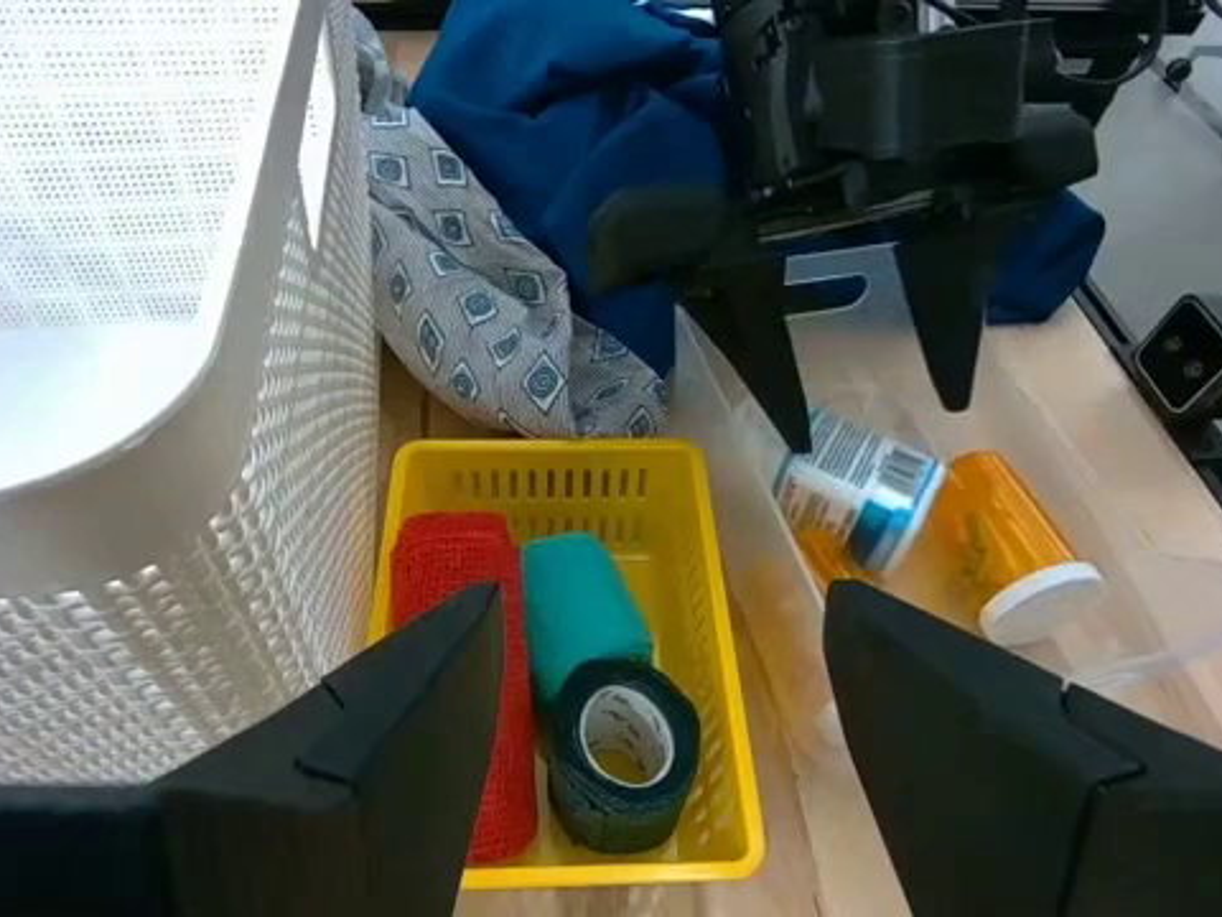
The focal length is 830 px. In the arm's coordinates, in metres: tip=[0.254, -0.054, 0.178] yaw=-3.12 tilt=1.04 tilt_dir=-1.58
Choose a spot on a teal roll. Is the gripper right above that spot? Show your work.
Teal roll: at (581, 597)
Spot straight below the gripper: (607, 882)
Offset right in the image: about -0.008 m
Offset up in the image: about 0.092 m
Image right, in the arm's axes = (cos(yaw), sin(yaw)) = (cos(-3.12), sin(-3.12)) = (-1.000, -0.022)
Image up, in the arm's axes = (-sin(yaw), cos(yaw)) = (0.022, -1.000)
Move = offset right * image right + offset up * image up = -0.008 * (-1.000, -0.022) + 0.092 * (0.022, -1.000) = (0.010, -0.092) m
New position = tip + move = (0.254, -0.054) + (0.010, -0.092) = (0.264, -0.146) m
Length of the move = sqrt(0.010^2 + (-0.092)^2) = 0.093 m
Lined up (within 0.02 m)? 0.093 >= 0.02, so no
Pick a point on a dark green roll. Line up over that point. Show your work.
Dark green roll: at (614, 752)
Spot straight below the gripper: (607, 882)
Offset right in the image: about 0.003 m
Offset up in the image: about 0.041 m
Image right, in the arm's axes = (cos(yaw), sin(yaw)) = (cos(-3.12), sin(-3.12)) = (-1.000, -0.022)
Image up, in the arm's axes = (-sin(yaw), cos(yaw)) = (0.022, -1.000)
Move = offset right * image right + offset up * image up = 0.003 * (-1.000, -0.022) + 0.041 * (0.022, -1.000) = (-0.002, -0.041) m
New position = tip + move = (0.254, -0.054) + (-0.002, -0.041) = (0.252, -0.095) m
Length of the move = sqrt((-0.002)^2 + (-0.041)^2) = 0.041 m
Lined up already (within 0.02 m)? 0.041 >= 0.02, so no
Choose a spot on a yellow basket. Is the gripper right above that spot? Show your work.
Yellow basket: at (721, 638)
Spot straight below the gripper: (607, 882)
Offset right in the image: about 0.037 m
Offset up in the image: about 0.070 m
Image right, in the arm's axes = (cos(yaw), sin(yaw)) = (cos(-3.12), sin(-3.12)) = (-1.000, -0.022)
Image up, in the arm's axes = (-sin(yaw), cos(yaw)) = (0.022, -1.000)
Move = offset right * image right + offset up * image up = 0.037 * (-1.000, -0.022) + 0.070 * (0.022, -1.000) = (-0.035, -0.071) m
New position = tip + move = (0.254, -0.054) + (-0.035, -0.071) = (0.219, -0.125) m
Length of the move = sqrt((-0.035)^2 + (-0.071)^2) = 0.079 m
Lined up (within 0.02 m)? 0.079 >= 0.02, so no
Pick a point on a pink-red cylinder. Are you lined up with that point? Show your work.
Pink-red cylinder: at (454, 556)
Spot straight below the gripper: (607, 882)
Offset right in the image: about -0.050 m
Offset up in the image: about 0.093 m
Image right, in the arm's axes = (cos(yaw), sin(yaw)) = (cos(-3.12), sin(-3.12)) = (-1.000, -0.022)
Image up, in the arm's axes = (-sin(yaw), cos(yaw)) = (0.022, -1.000)
Move = offset right * image right + offset up * image up = -0.050 * (-1.000, -0.022) + 0.093 * (0.022, -1.000) = (0.052, -0.092) m
New position = tip + move = (0.254, -0.054) + (0.052, -0.092) = (0.306, -0.146) m
Length of the move = sqrt(0.052^2 + (-0.092)^2) = 0.106 m
Lined up (within 0.02 m)? 0.106 >= 0.02, so no
